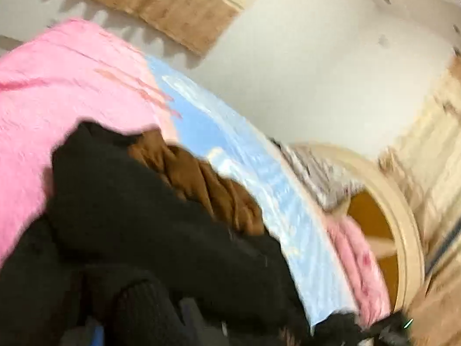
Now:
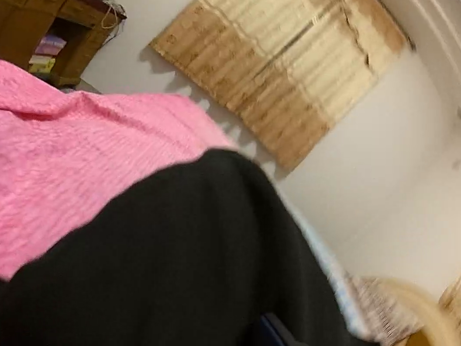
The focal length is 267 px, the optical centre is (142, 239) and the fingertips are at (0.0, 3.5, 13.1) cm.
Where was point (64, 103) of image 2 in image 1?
out of view
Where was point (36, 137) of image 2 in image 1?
out of view
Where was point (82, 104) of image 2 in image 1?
out of view
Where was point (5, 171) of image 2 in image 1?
out of view
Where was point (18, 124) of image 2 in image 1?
out of view
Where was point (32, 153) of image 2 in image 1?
out of view
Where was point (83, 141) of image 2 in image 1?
[1, 122]
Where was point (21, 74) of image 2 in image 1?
out of view
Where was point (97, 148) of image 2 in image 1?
[14, 122]
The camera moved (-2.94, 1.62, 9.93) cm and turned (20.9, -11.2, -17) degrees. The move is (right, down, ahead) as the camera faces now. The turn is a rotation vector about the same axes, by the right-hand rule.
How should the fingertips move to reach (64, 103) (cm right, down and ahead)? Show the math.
Match in image 1: out of view, so can't triangulate
Depth by eye: about 24.1 cm
Right of the camera: about -8.0 cm
Down from the camera: about -14.0 cm
Offset = (right, down, depth) - fingertips = (-8.0, -14.0, 24.1) - (0.0, 3.5, 13.1) = (-8.0, -17.5, 11.0) cm
Between the fingers? no
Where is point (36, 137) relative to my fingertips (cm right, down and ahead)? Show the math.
Match in image 1: out of view, so can't triangulate
Depth by eye: about 18.7 cm
Right of the camera: about -8.4 cm
Down from the camera: about -8.0 cm
Offset = (right, down, depth) - fingertips = (-8.4, -8.0, 18.7) - (0.0, 3.5, 13.1) = (-8.4, -11.5, 5.6) cm
Between the fingers? no
